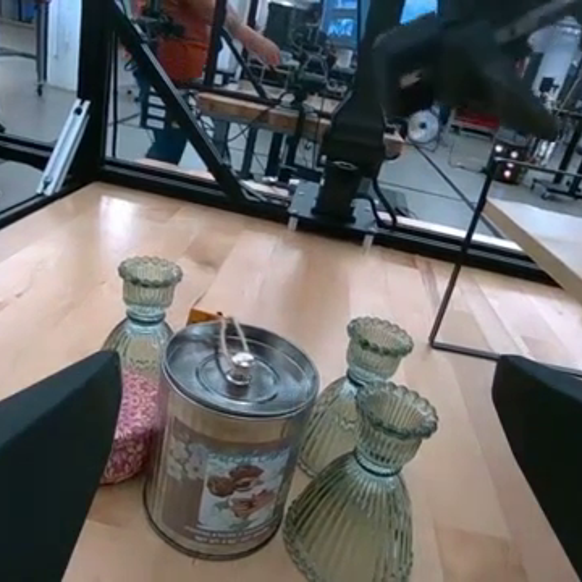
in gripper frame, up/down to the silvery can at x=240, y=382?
Down by 6.3 cm.
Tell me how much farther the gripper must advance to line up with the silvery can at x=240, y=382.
10.6 cm.
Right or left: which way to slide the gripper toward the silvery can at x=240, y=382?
Left.
